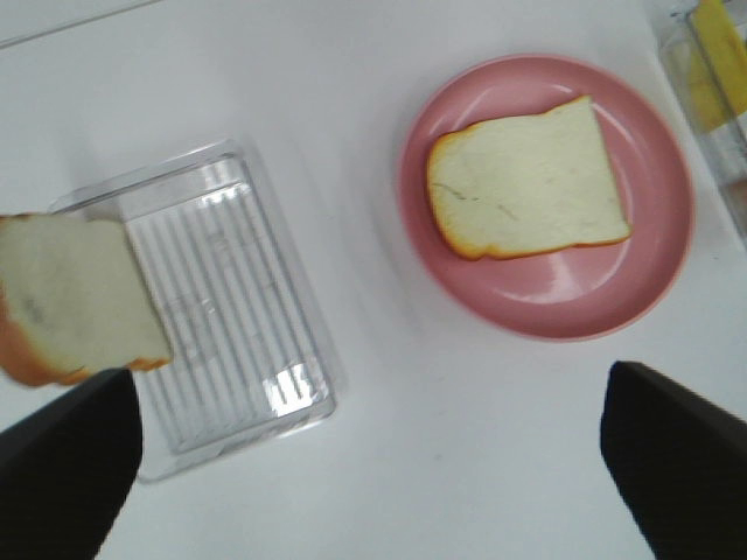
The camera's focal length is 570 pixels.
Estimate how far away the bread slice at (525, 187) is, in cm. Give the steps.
Physical span ≈ 12.9 cm
Endpoints: (433, 211), (609, 166)
Apparent span = √((609 - 433)² + (211 - 166)²) = 182 px
Distance from the camera = focal length × physical span / apparent span = 570 × 12.9 / 182 = 40.4 cm
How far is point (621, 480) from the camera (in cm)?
11.4
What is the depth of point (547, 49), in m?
0.450
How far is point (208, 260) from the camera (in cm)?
42.3
